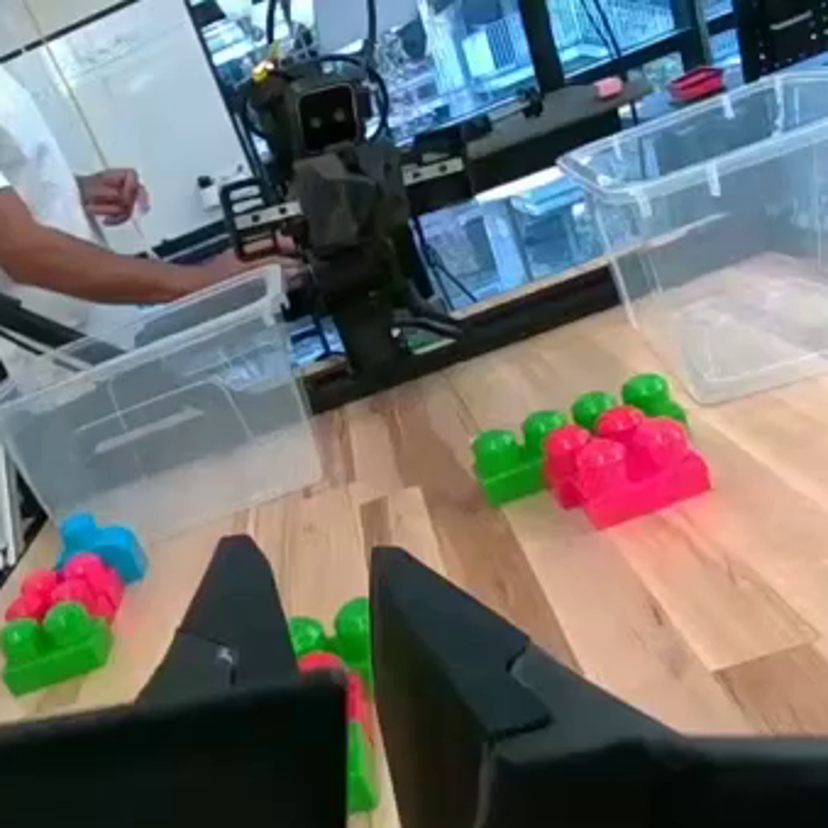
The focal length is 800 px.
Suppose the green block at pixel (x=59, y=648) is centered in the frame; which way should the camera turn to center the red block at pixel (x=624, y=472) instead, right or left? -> Right.
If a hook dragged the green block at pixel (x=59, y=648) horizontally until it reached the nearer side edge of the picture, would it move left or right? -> Left.
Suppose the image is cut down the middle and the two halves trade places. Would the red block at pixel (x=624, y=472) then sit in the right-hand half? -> No.
